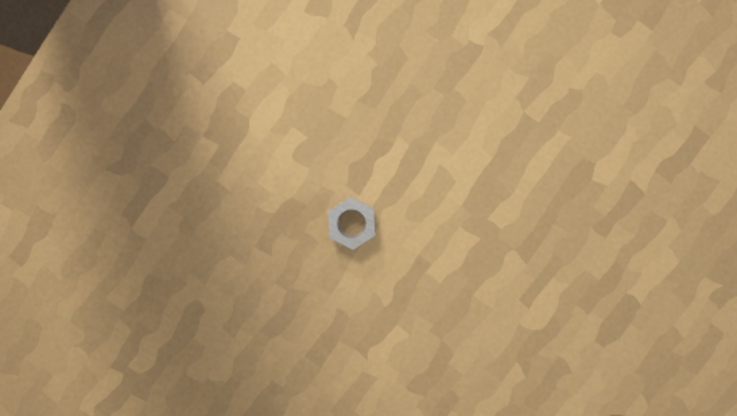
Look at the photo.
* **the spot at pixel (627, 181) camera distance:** 35.6 centimeters
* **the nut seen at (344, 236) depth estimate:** 34.4 centimeters
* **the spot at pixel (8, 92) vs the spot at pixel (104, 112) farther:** the spot at pixel (8, 92)
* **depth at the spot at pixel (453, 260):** 36.3 centimeters
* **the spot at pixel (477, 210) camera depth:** 35.9 centimeters
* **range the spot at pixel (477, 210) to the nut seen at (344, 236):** 10.0 centimeters
